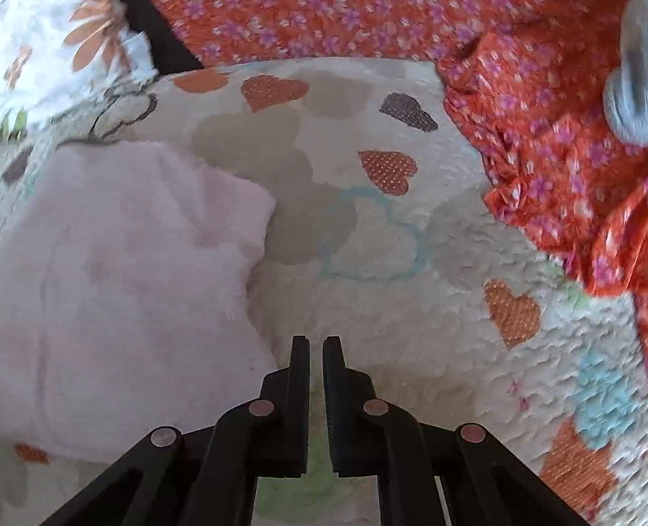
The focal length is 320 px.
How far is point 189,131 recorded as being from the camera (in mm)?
294

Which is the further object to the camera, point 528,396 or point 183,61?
point 183,61

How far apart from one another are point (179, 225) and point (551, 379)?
0.294 metres

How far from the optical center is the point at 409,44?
413mm

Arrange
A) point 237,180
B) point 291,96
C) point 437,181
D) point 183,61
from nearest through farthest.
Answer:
point 237,180, point 437,181, point 291,96, point 183,61

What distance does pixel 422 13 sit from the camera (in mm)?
361

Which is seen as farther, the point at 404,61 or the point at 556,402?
the point at 404,61

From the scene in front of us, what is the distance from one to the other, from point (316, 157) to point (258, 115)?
0.300ft

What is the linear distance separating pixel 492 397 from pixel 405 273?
0.112 metres

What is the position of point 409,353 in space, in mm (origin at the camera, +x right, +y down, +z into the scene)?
(56, 59, 195)

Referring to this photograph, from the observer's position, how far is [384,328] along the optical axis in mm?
205

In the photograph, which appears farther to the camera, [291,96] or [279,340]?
[291,96]

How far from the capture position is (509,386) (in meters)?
0.180

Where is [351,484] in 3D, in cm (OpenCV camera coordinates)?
(1.7, 12.5, 14.5)

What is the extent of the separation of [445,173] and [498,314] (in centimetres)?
15.2

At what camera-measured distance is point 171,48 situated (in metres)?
0.378

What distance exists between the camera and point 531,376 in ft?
0.599

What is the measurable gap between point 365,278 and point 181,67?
1.517ft

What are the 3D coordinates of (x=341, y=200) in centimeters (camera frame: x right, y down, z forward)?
(1.5, -5.3, 26.3)

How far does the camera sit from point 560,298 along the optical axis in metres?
0.217

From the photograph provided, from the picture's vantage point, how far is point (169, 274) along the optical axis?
0.571 ft

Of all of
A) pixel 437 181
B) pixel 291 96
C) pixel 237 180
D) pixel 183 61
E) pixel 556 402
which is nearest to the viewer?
pixel 556 402

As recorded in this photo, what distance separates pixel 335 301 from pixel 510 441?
0.522 ft
